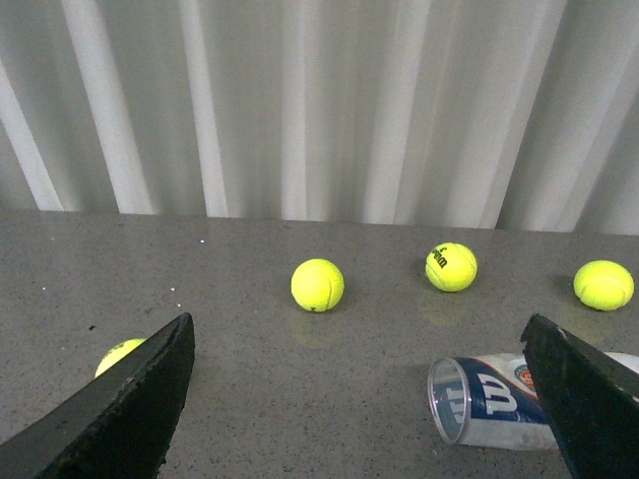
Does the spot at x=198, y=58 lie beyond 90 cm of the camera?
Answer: No
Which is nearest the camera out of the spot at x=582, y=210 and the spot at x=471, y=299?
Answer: The spot at x=471, y=299
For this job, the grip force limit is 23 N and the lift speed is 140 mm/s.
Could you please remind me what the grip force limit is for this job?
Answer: 23 N
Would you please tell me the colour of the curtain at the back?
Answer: Pale grey
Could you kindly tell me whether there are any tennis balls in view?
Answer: Yes, there are.
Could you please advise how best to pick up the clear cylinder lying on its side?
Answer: Grip it gently around its middle so that its thin wall isn't crushed.
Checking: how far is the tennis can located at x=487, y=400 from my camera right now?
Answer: 30.4 cm
